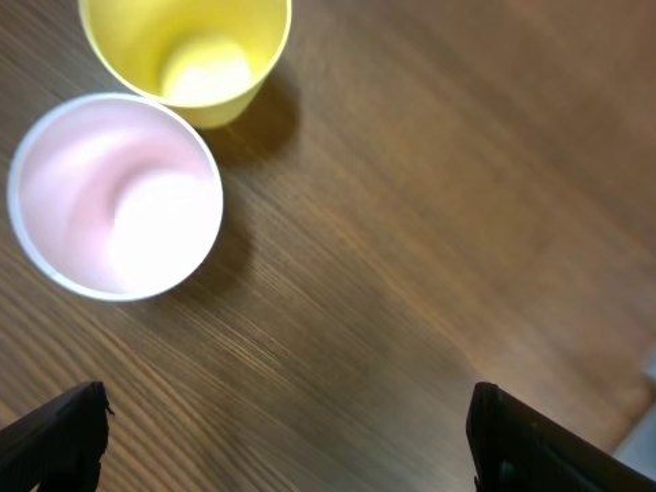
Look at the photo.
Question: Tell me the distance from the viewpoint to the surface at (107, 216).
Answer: 0.233 metres.

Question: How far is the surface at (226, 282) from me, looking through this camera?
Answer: 0.251 metres.

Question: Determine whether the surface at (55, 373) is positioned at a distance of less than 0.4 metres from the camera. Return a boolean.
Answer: True

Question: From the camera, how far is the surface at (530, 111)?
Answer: 0.285 metres.

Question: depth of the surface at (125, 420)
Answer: 0.243 metres.

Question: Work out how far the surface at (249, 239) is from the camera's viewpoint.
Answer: 0.253 metres.

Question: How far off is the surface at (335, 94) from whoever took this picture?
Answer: 0.260 metres.

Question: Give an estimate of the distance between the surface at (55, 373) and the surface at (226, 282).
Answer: 0.108 metres.

